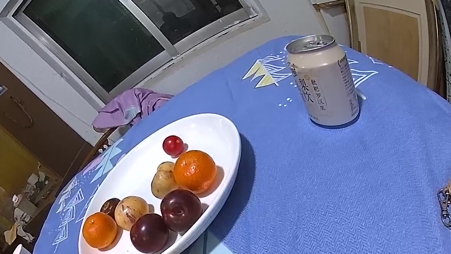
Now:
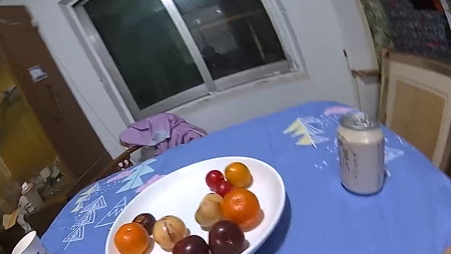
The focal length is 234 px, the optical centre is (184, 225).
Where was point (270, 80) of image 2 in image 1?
[231, 31]
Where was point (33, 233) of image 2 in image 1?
[20, 246]
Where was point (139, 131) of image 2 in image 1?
[110, 114]
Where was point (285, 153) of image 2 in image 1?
[246, 99]
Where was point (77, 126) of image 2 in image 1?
[49, 126]
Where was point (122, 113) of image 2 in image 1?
[91, 100]
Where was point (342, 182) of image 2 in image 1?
[310, 117]
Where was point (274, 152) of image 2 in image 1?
[234, 101]
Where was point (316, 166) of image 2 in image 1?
[280, 105]
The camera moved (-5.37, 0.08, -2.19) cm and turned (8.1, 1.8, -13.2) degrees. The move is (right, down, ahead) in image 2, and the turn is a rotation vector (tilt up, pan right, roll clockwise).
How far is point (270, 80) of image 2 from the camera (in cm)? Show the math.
Same point in image 1: (231, 31)
Lens distortion: too large to triangulate
Estimated depth ≈ 108.8 cm
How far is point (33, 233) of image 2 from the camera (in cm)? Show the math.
Same point in image 1: (20, 246)
Lens distortion: too large to triangulate
Estimated depth ≈ 41.0 cm
